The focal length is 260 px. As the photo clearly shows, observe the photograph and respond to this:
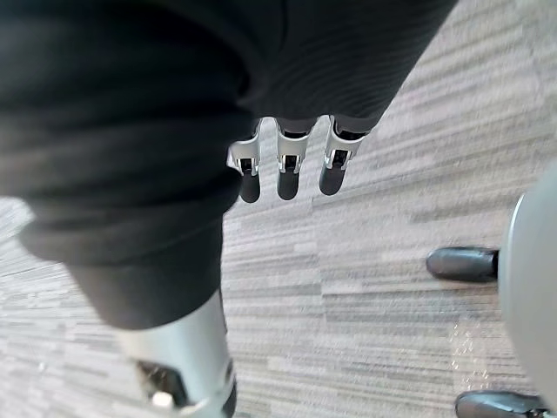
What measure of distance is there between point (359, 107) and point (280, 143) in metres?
0.059

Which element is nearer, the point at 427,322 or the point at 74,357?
the point at 427,322

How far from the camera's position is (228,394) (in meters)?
0.074

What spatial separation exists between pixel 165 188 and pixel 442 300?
61.3 cm

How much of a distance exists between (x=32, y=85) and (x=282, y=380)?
2.559 feet

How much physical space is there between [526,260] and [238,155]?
26.4 centimetres

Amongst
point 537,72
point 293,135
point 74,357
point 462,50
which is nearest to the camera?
point 293,135

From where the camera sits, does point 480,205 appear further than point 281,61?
Yes

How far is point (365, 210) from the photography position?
0.608 m

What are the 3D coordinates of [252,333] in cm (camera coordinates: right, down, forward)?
(-5.5, 32.2, 74.5)

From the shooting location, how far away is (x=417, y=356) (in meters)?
0.534

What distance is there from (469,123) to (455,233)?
0.716 ft

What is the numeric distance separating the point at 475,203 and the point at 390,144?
0.203m

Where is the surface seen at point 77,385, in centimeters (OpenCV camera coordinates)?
(-94.4, 80.1, 126.6)

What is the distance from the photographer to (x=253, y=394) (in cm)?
72.2

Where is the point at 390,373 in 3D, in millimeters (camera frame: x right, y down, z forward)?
(248, 321, 554)

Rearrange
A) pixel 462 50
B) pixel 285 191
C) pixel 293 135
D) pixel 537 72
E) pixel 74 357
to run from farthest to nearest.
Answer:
pixel 74 357 → pixel 462 50 → pixel 537 72 → pixel 285 191 → pixel 293 135

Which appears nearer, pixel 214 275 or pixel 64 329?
pixel 214 275

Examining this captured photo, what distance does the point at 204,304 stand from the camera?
6.2 cm

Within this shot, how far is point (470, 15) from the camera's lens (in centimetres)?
53.1

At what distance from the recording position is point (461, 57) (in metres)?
0.532

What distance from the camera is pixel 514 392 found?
1.486ft

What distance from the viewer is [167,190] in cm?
5.0
